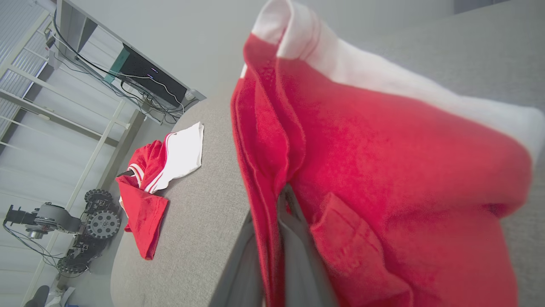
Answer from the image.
Looking at this photo, is point (462,26) farther from the camera than point (169,118)? no
How far does the camera sit from point (123,90), in metres? 1.29 m
I'd like to know the distance between point (169,118) and point (462,26). I need it in metres. 1.62 m
Is point (111,209) in front of point (175,204), as seen from the camera? no
Give me the depth of point (56,119). I need it in metres. 1.55 m
how far apart point (175,204) and point (233,223)
I need it in metres. 0.15 m
Can you tell how far point (233,223) is from the camera, in metres? 0.24 m
